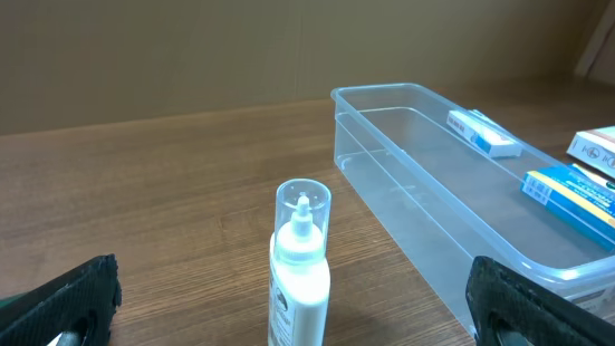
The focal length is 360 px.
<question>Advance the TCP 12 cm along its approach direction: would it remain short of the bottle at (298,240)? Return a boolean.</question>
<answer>false</answer>
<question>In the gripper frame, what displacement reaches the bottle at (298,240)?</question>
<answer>0.2 cm right, 5.4 cm down, 7.6 cm forward</answer>
